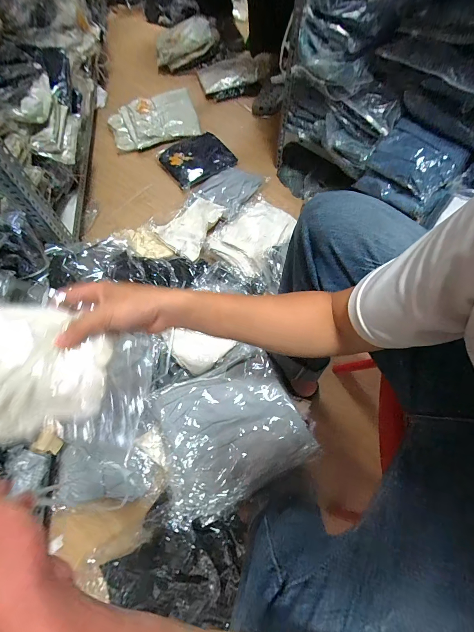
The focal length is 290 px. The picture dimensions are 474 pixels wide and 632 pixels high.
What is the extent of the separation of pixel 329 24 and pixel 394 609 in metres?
1.063

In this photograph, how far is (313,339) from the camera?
0.394 meters

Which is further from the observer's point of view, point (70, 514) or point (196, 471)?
point (70, 514)

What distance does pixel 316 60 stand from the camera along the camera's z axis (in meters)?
0.759

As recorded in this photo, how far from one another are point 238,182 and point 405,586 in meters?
1.051

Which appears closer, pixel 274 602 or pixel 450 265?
pixel 450 265

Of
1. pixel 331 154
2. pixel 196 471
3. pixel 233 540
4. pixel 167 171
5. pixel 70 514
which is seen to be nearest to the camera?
pixel 196 471

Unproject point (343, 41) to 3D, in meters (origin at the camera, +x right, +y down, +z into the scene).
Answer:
(0.256, -0.663, 0.707)

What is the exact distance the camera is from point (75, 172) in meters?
0.972

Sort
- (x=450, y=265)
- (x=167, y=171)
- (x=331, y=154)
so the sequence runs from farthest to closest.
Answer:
(x=167, y=171), (x=331, y=154), (x=450, y=265)

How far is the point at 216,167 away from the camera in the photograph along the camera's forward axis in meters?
1.081

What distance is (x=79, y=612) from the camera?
0.189 meters

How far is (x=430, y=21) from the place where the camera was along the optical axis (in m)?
0.701

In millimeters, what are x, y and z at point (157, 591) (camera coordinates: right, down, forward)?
(-144, 502, 533)

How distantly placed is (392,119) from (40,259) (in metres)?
0.981

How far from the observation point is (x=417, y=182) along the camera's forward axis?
2.445ft

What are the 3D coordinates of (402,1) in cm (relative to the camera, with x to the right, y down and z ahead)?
(38.0, -72.2, 67.0)

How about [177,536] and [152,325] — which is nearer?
[152,325]

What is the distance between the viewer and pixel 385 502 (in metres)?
0.323

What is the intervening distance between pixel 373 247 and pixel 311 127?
0.718m

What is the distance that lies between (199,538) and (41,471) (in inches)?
13.62

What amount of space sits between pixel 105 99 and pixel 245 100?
629 millimetres

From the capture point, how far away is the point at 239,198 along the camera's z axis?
99.3 cm
